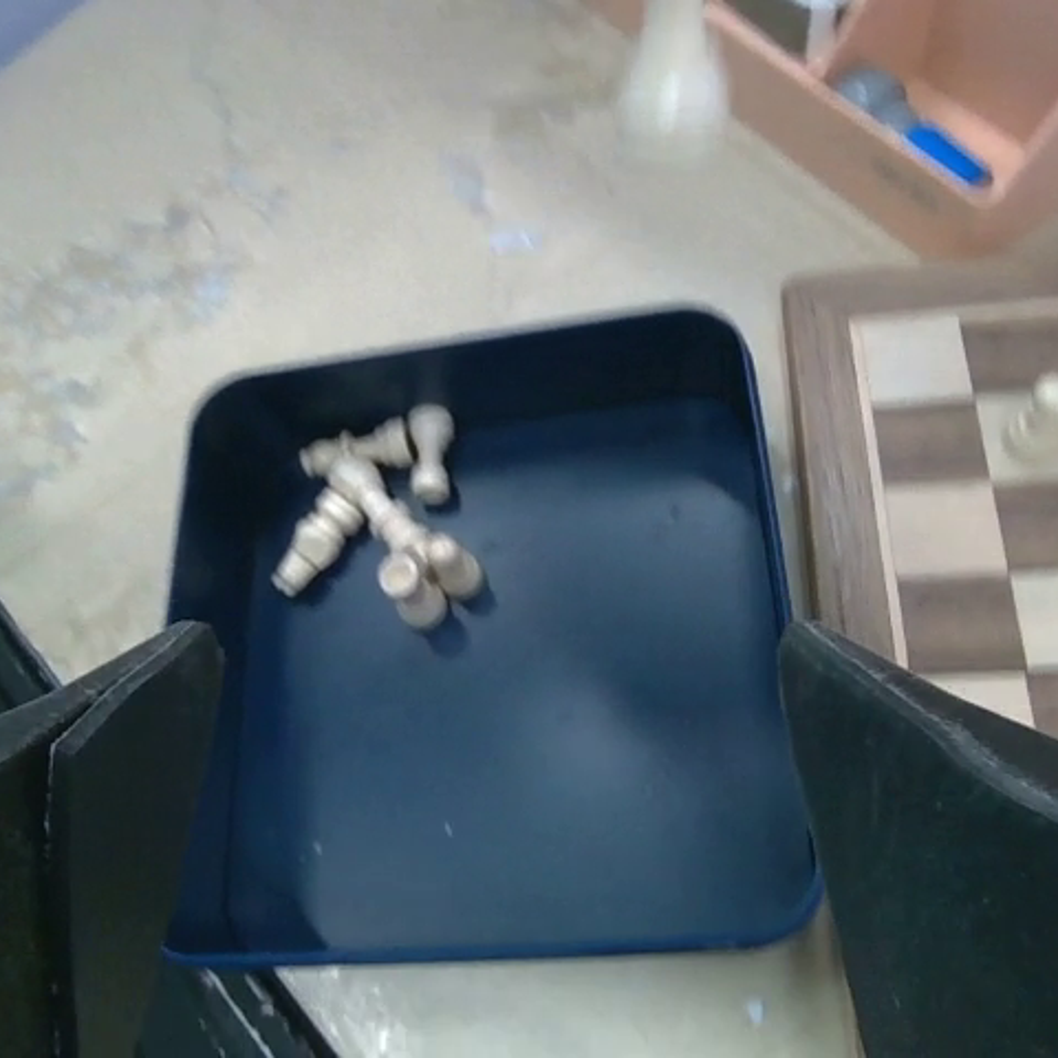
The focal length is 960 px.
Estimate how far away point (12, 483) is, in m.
0.400
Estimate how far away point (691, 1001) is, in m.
0.270
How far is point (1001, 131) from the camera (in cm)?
35.7
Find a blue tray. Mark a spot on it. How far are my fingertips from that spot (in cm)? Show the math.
Where the fingertips would meet: at (496, 642), depth ≈ 15.0 cm
Blue tray: at (547, 772), depth ≈ 30.2 cm
Ahead = object depth − fingertip depth = 30.2 − 15.0 = 15.2 cm
Right of the fingertips ≈ 1.4 cm
Down from the fingertips ≈ 5.7 cm
Distance = √(ahead² + right² + down²) = √(15.2² + 1.4² + 5.7²) = 16.3 cm
